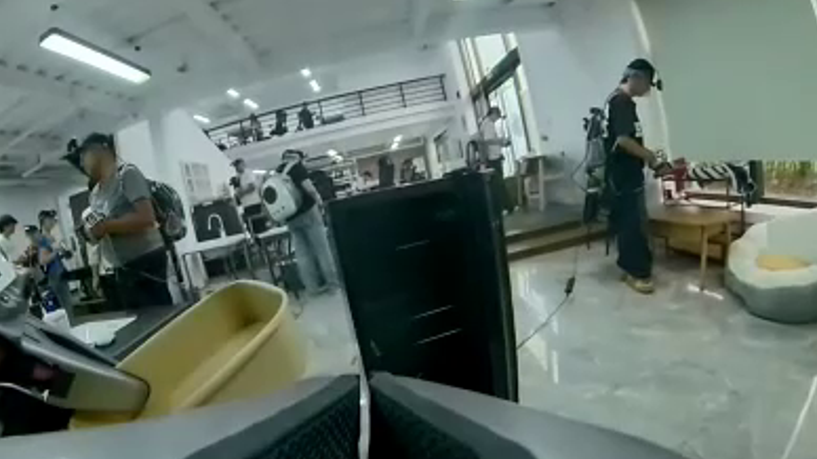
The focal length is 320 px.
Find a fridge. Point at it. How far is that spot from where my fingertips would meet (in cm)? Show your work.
Where the fingertips would meet: at (345, 368), depth ≈ 10.7 cm
Fridge: at (428, 272), depth ≈ 88.0 cm
Forward = object depth - fingertip depth = 88.0 - 10.7 = 77.3 cm
Right of the fingertips ≈ 18.5 cm
Down from the fingertips ≈ 10.0 cm
Straight-line distance = √(forward² + right² + down²) = √(77.3² + 18.5² + 10.0²) = 80.1 cm
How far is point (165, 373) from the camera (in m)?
0.215
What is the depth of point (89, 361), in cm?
17.0
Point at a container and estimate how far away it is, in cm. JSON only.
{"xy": [192, 340], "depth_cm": 23.5}
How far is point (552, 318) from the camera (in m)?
1.853
